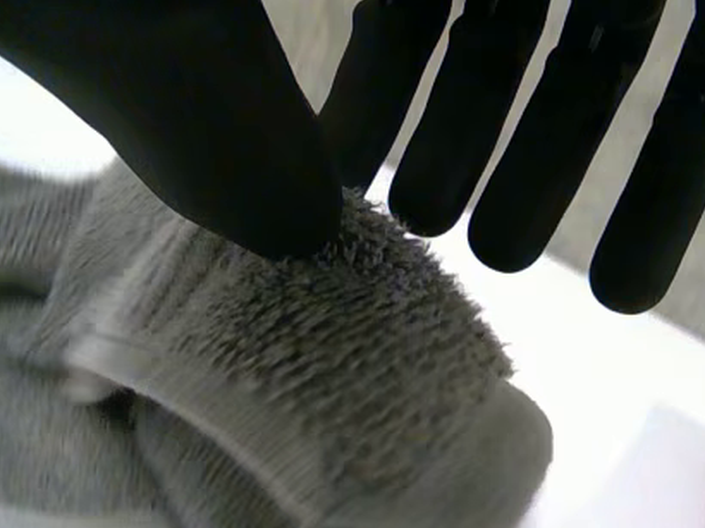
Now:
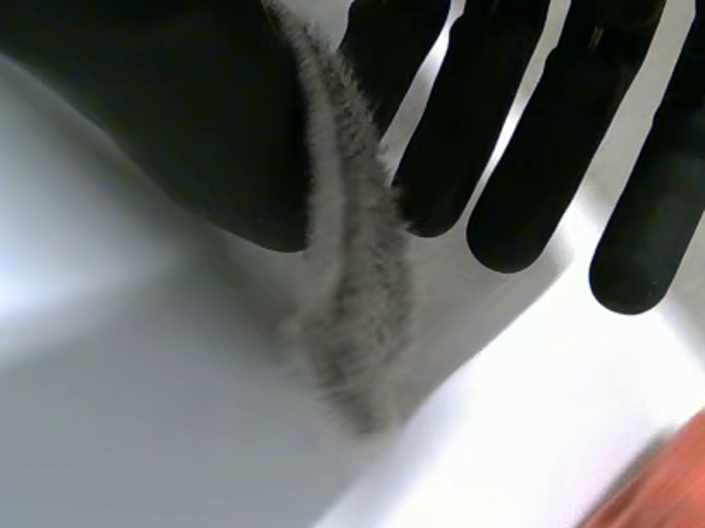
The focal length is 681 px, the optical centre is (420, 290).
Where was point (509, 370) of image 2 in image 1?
[587, 460]
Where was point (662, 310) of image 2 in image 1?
[676, 330]
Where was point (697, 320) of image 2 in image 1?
out of view
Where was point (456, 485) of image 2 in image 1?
out of view
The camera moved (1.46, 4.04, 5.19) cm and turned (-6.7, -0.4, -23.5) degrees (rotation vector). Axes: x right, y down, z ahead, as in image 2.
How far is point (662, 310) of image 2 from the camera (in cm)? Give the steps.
Match in image 1: (676, 330)
Lens distortion: small
Corrected for the turn = (676, 330) rotated by (6.7, 0.4, 23.5) degrees = (658, 352)
Shift in y = 352 − 310 = 42 px
Pixels from centre = 352 − 290 = 62 px
Depth = (focal length × move down − pixels from centre × move ahead) ÷ shift = (681 × 4.04 − 62 × 5.19) ÷ 42 = (2751.24 − 321.78) ÷ 42 = 2429.46 ÷ 42 = 57.8 cm
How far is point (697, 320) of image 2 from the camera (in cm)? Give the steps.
Match in image 1: out of view, so can't triangulate
Depth ≈ 56.0 cm
